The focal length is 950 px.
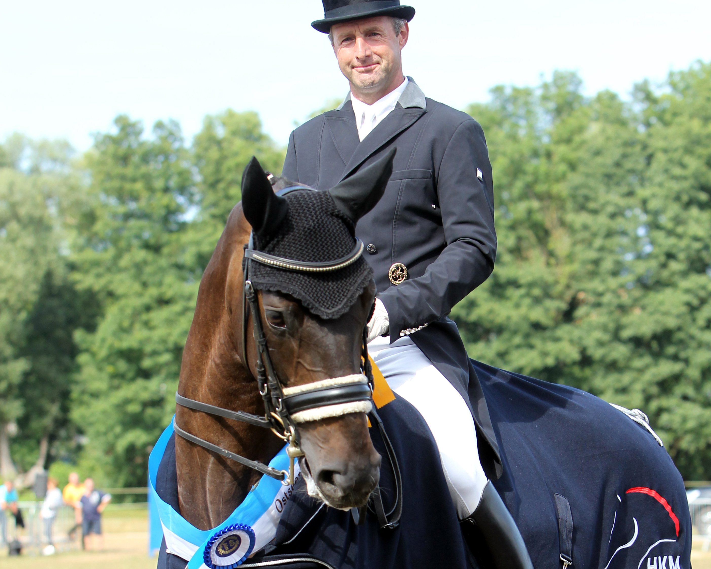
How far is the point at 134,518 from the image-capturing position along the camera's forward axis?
107 feet

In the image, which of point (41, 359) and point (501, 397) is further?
point (41, 359)

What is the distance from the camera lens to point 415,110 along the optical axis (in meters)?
4.06

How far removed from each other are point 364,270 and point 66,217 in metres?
52.4

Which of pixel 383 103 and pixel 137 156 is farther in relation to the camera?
pixel 137 156

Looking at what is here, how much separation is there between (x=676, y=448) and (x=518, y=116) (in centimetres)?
1812

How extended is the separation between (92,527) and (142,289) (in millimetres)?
21495

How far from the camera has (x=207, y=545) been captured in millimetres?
3171

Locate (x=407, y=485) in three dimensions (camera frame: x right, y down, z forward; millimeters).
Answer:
(194, 751, 3526)

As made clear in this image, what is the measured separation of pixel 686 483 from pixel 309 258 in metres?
32.0

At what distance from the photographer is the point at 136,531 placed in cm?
3090

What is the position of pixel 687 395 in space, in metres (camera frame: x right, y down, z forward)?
(13.36, 4.45, 37.82)

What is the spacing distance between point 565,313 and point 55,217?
2800cm

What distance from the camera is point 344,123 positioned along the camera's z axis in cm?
422

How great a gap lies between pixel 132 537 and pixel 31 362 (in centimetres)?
2317

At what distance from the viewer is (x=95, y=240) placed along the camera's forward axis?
50440 mm

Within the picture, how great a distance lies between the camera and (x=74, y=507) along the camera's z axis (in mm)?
24997

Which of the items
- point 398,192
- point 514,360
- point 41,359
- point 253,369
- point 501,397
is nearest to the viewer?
point 253,369

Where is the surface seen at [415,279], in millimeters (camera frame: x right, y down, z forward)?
(226, -18, 3551)

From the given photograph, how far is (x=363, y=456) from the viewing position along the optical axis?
9.07 ft

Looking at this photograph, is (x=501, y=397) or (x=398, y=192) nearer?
(x=398, y=192)

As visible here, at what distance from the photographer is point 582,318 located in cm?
4083

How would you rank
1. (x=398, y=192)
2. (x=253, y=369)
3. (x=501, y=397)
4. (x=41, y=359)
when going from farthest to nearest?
1. (x=41, y=359)
2. (x=501, y=397)
3. (x=398, y=192)
4. (x=253, y=369)
